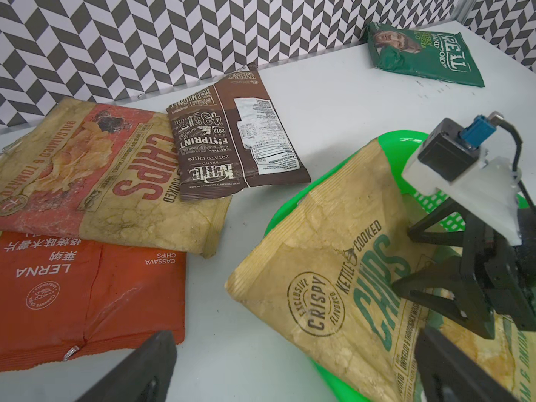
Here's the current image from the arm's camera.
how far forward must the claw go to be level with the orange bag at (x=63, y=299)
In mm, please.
108mm
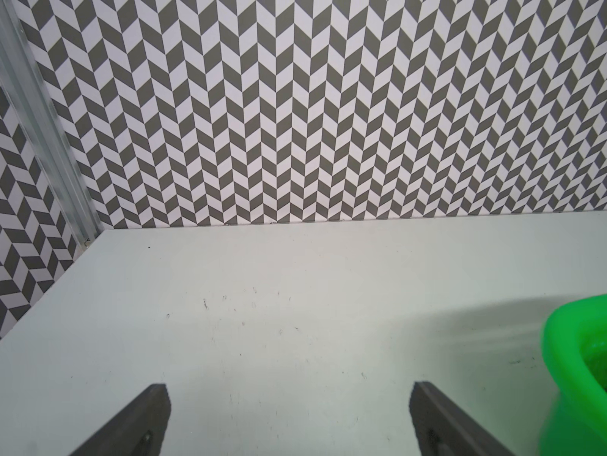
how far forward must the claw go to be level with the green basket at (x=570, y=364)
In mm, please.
34mm
